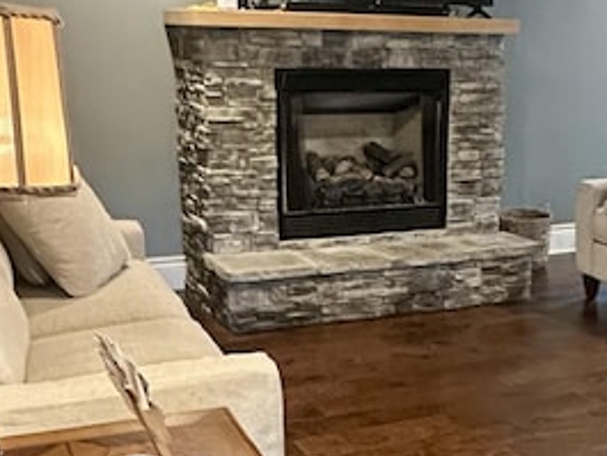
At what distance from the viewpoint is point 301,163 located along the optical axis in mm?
5135

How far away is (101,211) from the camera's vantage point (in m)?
3.63

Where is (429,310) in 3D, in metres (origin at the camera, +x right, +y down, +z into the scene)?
(0.62, 0.41, 4.79)

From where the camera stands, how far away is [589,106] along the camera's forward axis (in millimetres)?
6068

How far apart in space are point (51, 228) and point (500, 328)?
213cm

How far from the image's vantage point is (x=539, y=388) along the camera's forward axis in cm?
368

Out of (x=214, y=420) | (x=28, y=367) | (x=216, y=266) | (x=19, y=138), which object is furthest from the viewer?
(x=216, y=266)

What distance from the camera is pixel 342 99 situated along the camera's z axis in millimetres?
5248

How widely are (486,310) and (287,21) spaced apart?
1.69 meters

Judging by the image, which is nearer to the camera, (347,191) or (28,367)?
(28,367)

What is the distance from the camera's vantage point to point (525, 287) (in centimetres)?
498

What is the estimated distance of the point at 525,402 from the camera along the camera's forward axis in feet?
11.6

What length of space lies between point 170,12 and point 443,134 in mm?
1517

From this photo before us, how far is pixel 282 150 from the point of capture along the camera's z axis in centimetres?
501

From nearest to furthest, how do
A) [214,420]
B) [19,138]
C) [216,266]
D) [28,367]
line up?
[19,138]
[214,420]
[28,367]
[216,266]

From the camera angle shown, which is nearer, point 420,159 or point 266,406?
point 266,406

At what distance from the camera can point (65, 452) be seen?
171 centimetres

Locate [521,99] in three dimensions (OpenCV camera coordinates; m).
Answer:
(1.33, -0.79, 5.91)

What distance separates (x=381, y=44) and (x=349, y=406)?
222cm

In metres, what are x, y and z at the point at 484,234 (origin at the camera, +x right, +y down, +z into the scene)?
(0.99, 0.03, 5.27)

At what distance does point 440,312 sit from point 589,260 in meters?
0.82

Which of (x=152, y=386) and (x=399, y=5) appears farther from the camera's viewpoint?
(x=399, y=5)

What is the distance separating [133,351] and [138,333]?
16 centimetres
